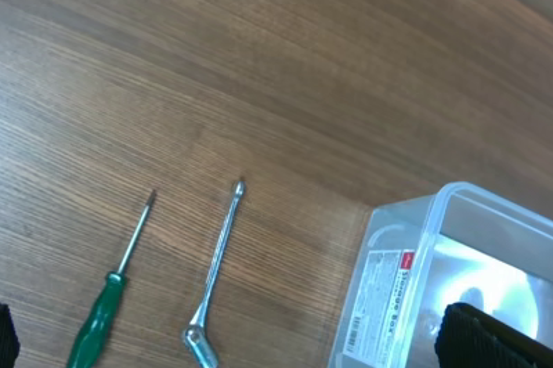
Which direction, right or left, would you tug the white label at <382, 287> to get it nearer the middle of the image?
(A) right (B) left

B

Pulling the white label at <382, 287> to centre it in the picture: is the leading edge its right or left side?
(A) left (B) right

A

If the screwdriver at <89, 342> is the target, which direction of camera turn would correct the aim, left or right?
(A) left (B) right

A

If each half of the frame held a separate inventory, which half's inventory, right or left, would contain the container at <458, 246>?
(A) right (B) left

A

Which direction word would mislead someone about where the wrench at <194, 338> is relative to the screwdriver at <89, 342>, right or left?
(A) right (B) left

B

